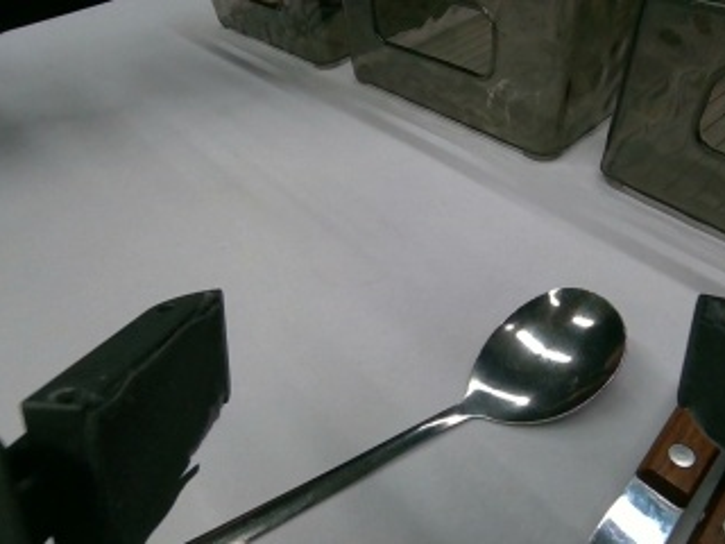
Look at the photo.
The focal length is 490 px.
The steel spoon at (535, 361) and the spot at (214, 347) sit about 3.9 inches from each other.
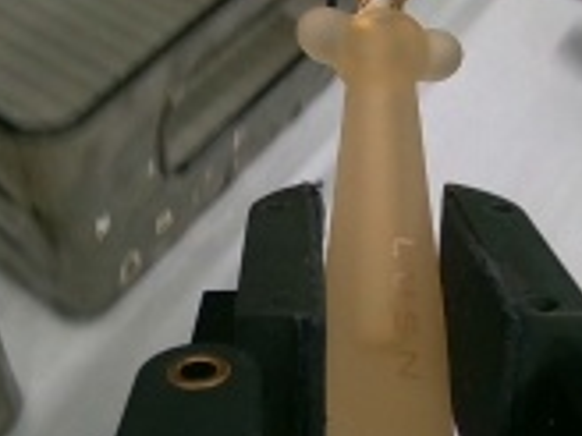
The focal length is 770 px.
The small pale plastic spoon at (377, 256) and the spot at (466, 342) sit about 0.6 inches from each other.
